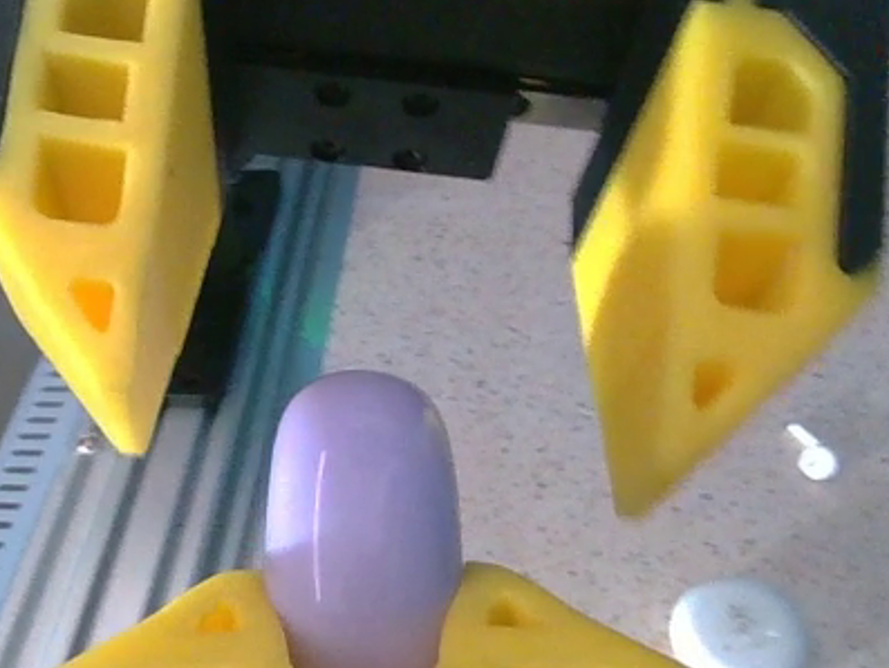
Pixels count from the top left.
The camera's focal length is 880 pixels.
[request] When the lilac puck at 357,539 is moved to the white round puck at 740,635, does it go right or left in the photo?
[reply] right
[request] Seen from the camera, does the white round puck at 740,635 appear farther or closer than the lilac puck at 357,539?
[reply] farther
